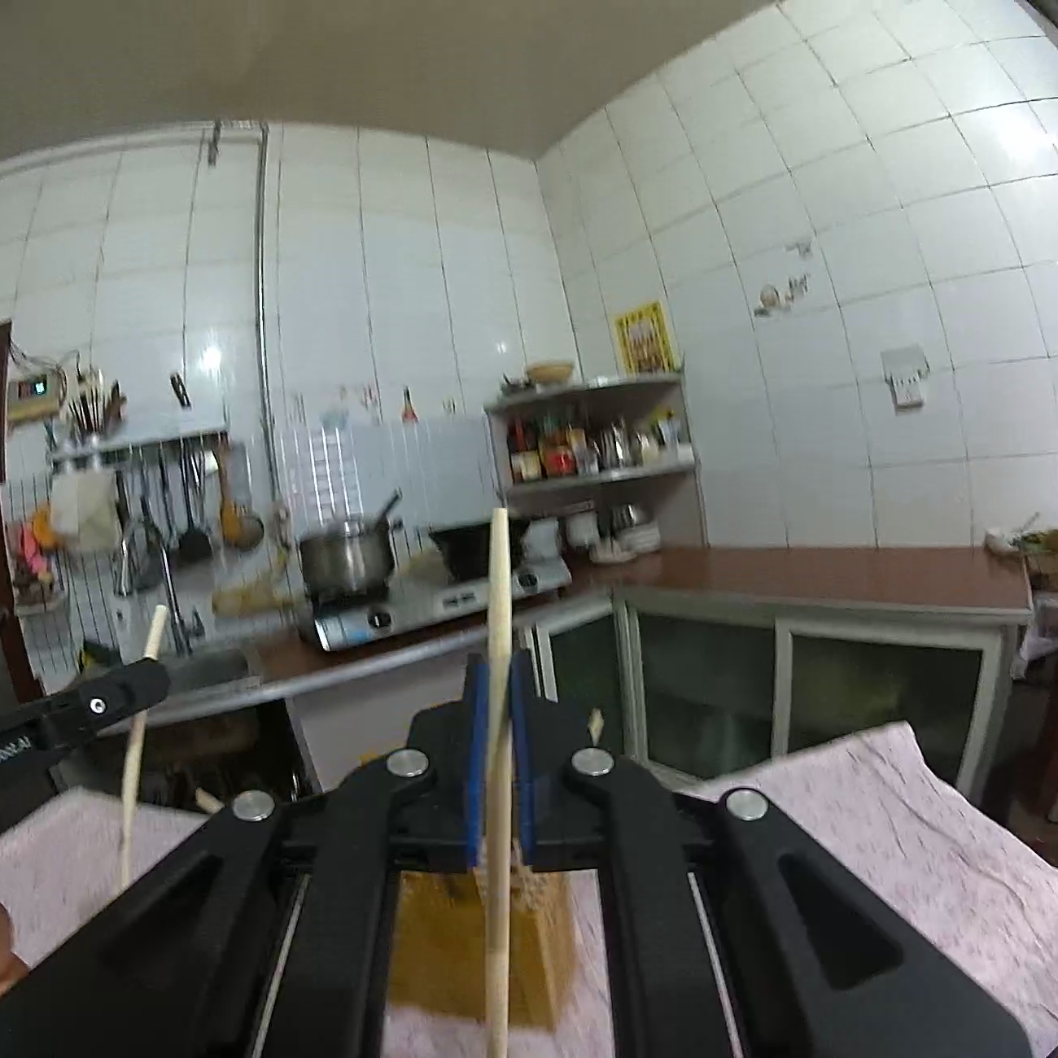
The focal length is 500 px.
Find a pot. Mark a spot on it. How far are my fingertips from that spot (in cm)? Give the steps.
Where the fingertips would meet: at (499, 672), depth: about 12.9 cm
Pot: at (344, 558), depth: about 118.1 cm
Ahead = object depth - fingertip depth = 118.1 - 12.9 = 105.2 cm
Right of the fingertips: about -36.7 cm
Down from the fingertips: about 2.2 cm
Distance = sqrt(ahead^2 + right^2 + down^2) = sqrt(105.2^2 + (-36.7)^2 + 2.2^2) = 111.4 cm
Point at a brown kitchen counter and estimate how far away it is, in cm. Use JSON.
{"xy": [820, 579], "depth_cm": 101.9}
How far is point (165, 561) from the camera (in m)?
1.144
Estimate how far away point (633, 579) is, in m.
1.433
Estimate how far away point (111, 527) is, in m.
1.083
